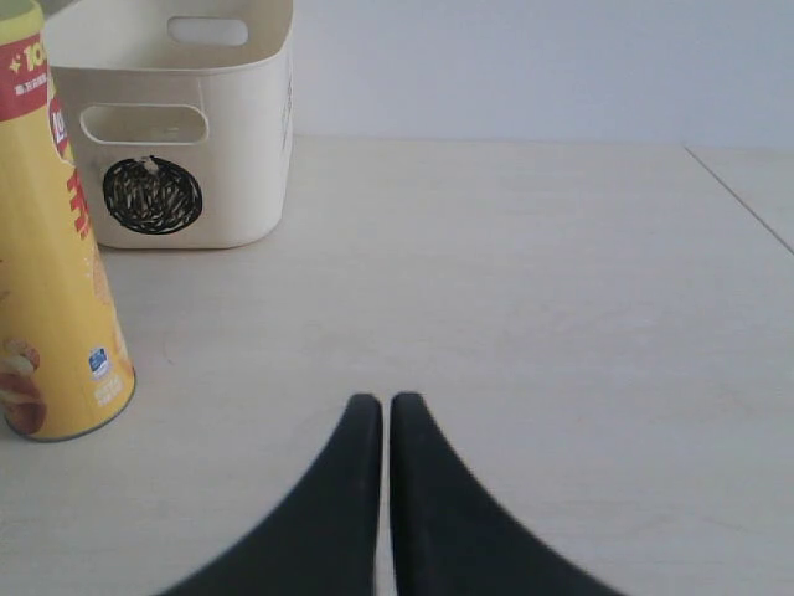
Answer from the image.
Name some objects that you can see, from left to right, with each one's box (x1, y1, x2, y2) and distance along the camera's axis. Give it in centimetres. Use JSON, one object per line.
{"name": "yellow chip canister", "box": [0, 0, 135, 441], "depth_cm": 30.6}
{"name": "white plastic basket", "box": [45, 0, 293, 248], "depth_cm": 50.7}

